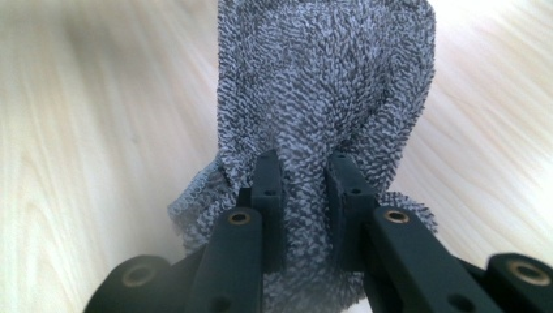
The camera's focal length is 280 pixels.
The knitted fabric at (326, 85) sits 11.1 centimeters from the camera.
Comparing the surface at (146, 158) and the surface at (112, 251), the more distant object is the surface at (146, 158).
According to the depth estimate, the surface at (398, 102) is 12.1 centimeters from the camera.
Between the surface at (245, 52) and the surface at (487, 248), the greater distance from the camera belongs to the surface at (487, 248).
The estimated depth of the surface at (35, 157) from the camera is 21.7 centimeters.
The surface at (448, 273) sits 5.0 centimeters from the camera.
